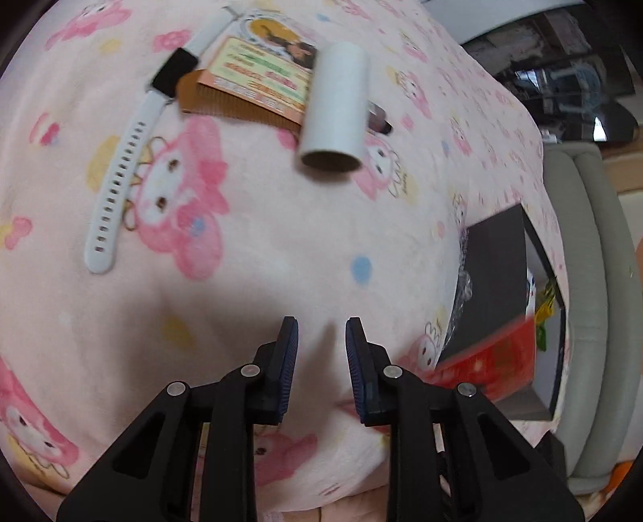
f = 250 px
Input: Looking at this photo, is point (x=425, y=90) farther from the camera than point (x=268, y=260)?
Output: yes
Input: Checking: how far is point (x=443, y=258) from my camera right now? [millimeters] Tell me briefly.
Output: Approximately 238mm.
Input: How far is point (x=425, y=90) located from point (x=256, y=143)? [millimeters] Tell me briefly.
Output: About 325mm apart.
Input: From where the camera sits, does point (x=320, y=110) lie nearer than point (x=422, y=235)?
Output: yes
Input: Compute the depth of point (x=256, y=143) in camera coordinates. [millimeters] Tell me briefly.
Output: 132mm or so.
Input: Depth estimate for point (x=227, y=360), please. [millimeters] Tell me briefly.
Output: Looks like 112mm.
